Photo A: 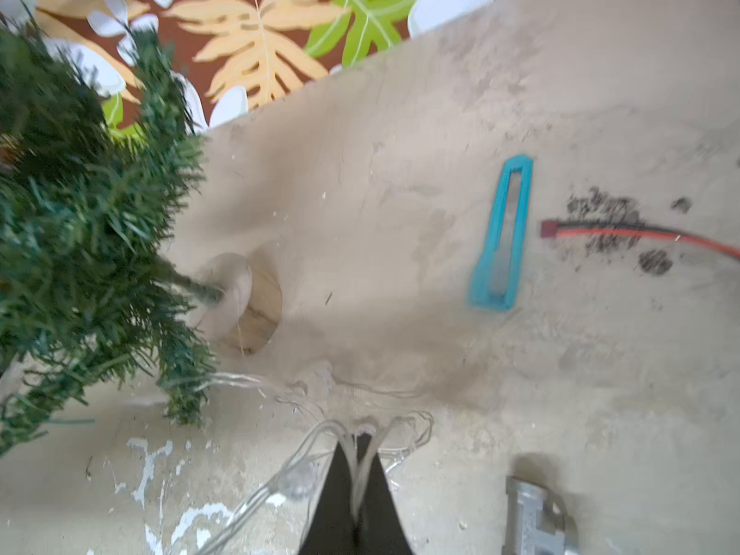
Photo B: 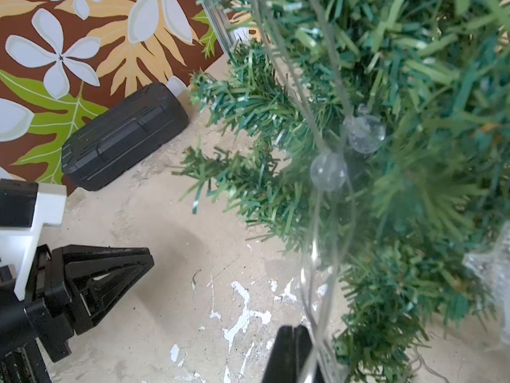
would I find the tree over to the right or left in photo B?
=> Right
